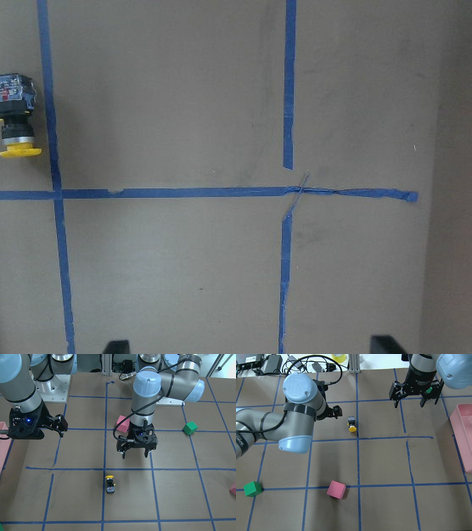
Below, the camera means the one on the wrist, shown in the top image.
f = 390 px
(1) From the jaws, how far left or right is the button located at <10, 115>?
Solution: From here, 21.1 cm to the left.
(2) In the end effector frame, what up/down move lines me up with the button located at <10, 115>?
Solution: Nudge it 12.0 cm up.
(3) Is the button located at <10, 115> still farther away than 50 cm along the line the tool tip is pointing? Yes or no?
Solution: No.
